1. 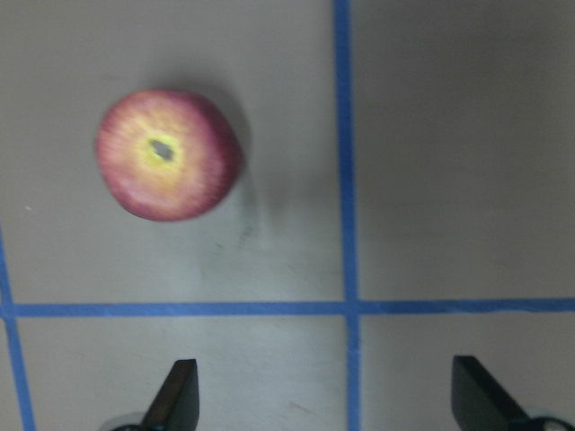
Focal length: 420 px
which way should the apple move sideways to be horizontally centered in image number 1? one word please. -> right
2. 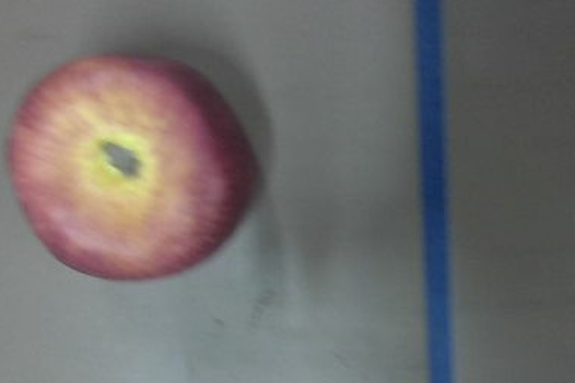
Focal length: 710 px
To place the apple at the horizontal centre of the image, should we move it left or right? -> right
